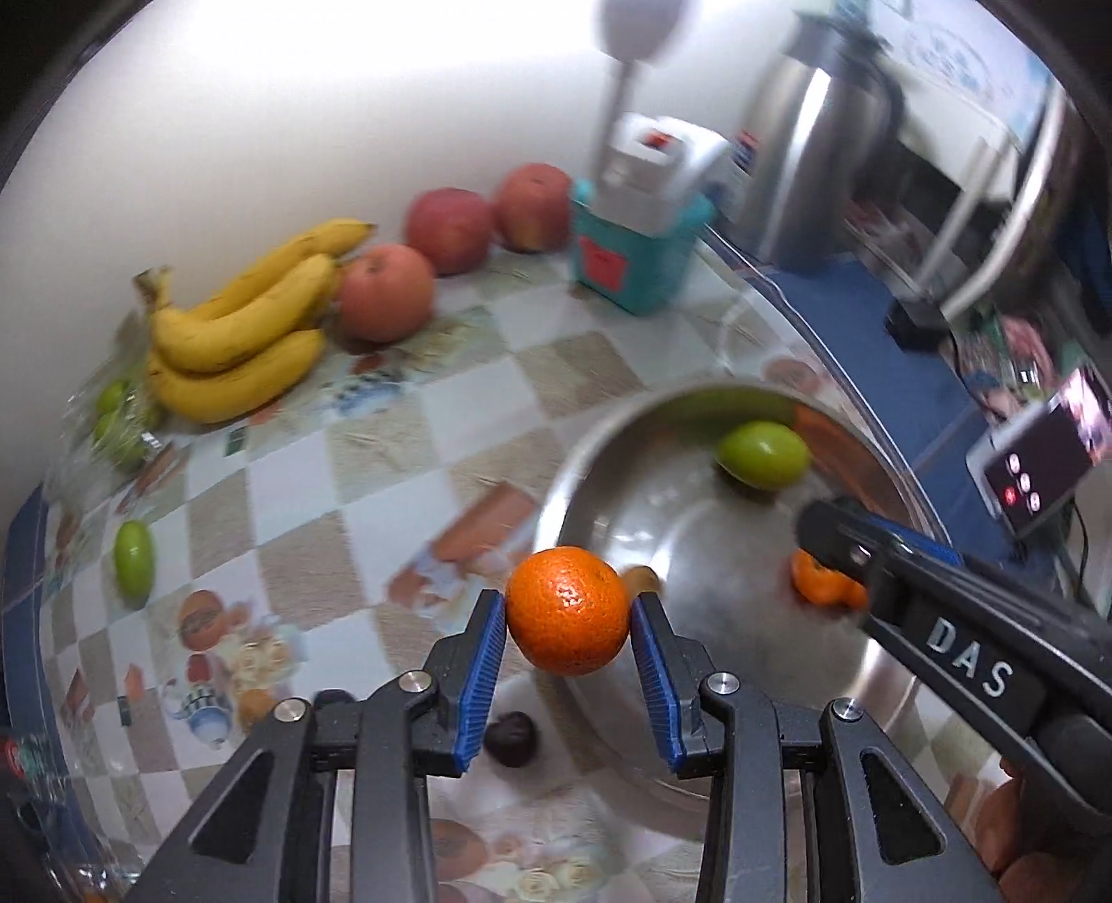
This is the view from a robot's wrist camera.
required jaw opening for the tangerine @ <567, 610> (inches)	1.4
